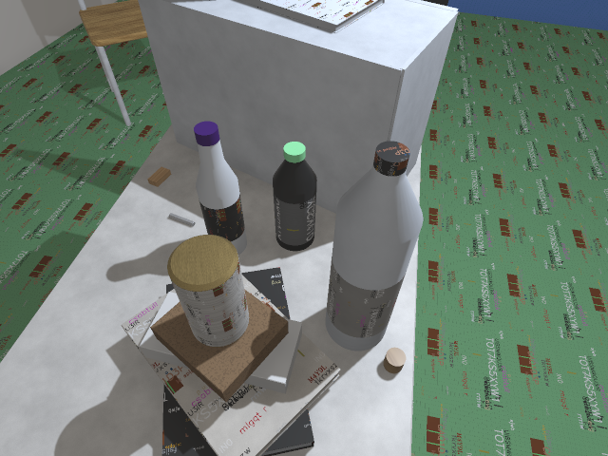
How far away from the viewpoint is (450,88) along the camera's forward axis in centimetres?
250.4

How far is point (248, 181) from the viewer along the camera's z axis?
2.590ft

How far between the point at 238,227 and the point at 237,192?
2.58 inches

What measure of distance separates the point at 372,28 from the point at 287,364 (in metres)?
0.462

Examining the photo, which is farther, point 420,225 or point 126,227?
point 126,227

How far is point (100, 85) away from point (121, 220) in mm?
2155

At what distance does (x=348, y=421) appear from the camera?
507 mm

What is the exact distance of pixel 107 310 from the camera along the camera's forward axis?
1.983ft

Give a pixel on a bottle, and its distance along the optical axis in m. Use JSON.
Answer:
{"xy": [294, 199], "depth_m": 0.590}

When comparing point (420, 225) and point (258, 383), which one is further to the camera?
point (258, 383)

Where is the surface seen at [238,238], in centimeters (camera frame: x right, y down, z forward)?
(-10.3, 1.7, 64.8)

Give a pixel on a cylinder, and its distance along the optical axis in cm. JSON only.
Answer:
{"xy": [394, 360], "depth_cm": 53.3}

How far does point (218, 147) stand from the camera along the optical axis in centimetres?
52.9

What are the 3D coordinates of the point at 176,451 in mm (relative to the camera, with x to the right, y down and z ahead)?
(-144, 251, 461)

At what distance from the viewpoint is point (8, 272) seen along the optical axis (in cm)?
158.6

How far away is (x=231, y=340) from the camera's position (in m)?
0.449

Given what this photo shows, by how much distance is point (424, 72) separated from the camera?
0.583 meters

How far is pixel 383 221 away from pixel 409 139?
0.348 metres

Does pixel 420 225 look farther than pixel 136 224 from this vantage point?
No

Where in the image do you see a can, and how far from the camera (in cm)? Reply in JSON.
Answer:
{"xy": [210, 289], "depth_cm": 36.7}
